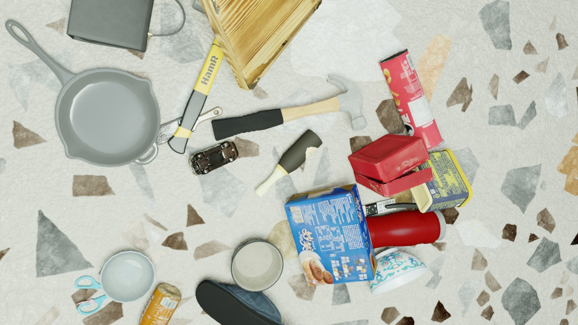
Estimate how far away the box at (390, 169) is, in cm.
91.8
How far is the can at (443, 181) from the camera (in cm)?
97.0
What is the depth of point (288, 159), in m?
0.894
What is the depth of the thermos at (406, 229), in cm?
98.6
